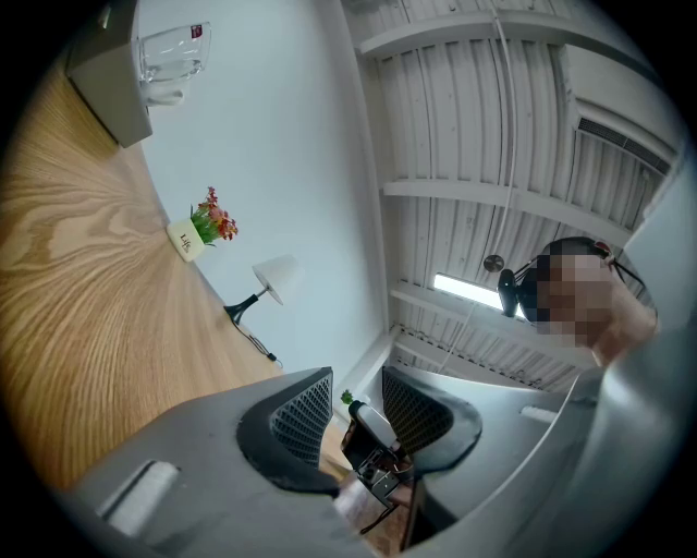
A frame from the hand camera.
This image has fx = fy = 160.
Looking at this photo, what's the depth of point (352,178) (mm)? Measured from the camera, point (352,178) is 1580mm away.
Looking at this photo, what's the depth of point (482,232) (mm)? Measured from the camera, point (482,232) is 1595mm away.
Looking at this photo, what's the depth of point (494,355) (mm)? Measured from the camera, point (494,355) is 2344mm away.
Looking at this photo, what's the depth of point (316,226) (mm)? Measured from the camera, point (316,226) is 1466mm away.
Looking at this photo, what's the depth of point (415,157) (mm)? Measured from the camera, point (415,157) is 1590mm away.
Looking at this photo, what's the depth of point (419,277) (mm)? Measured from the camera, point (419,277) is 2623mm away.
